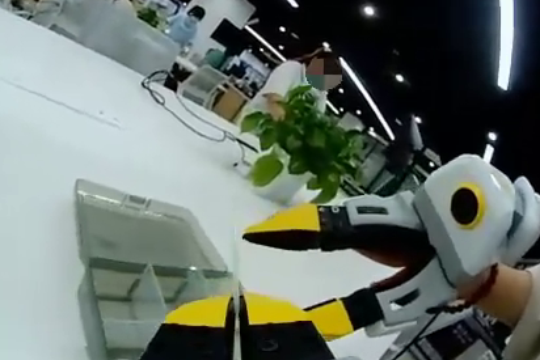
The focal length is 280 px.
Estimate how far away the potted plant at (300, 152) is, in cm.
74.4
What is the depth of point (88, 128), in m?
0.431
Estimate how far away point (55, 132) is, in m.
0.353
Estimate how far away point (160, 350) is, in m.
0.068
